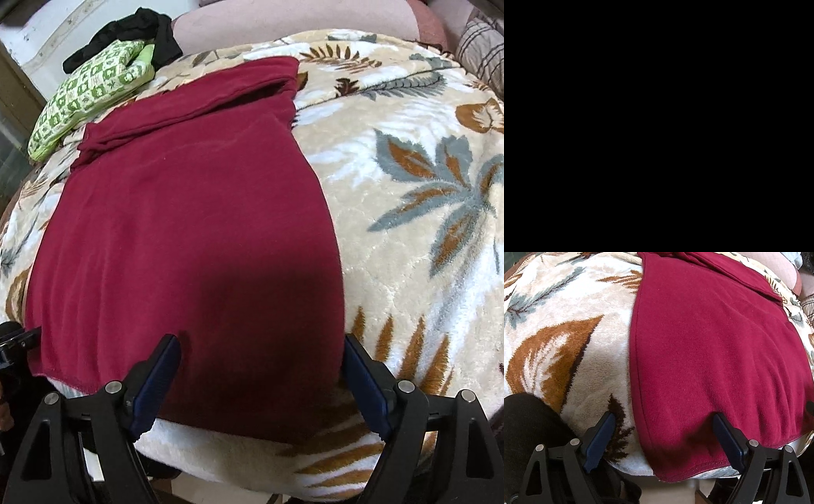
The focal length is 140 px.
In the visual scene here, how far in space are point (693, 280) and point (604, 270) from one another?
0.441 ft

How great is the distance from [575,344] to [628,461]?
0.124 meters

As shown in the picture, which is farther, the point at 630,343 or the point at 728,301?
the point at 728,301

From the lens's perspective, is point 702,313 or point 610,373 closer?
point 610,373

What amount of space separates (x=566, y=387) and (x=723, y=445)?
0.140 m

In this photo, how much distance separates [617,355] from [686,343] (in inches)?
2.50

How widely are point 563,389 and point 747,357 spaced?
195 mm

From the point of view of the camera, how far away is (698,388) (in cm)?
11.4

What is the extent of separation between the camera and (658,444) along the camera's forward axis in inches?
3.97

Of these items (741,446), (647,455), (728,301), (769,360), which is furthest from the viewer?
(728,301)

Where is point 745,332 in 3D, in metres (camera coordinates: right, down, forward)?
(0.110, -0.059, 0.146)

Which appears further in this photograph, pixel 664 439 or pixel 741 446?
pixel 664 439

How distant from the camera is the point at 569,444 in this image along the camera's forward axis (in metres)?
0.066

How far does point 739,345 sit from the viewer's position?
13.7 centimetres

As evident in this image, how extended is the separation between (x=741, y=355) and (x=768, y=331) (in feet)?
0.326

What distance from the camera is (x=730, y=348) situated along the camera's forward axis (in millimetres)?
133

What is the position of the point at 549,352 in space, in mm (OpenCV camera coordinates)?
(-111, -26, 107)

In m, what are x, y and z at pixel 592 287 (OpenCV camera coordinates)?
(-0.086, -0.116, 0.136)

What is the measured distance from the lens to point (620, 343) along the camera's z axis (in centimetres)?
12.0

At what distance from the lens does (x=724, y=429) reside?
0.086 m

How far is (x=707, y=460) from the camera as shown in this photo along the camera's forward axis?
0.100 meters

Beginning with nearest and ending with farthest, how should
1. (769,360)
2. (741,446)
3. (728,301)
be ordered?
1. (741,446)
2. (769,360)
3. (728,301)

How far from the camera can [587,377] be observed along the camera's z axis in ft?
0.366
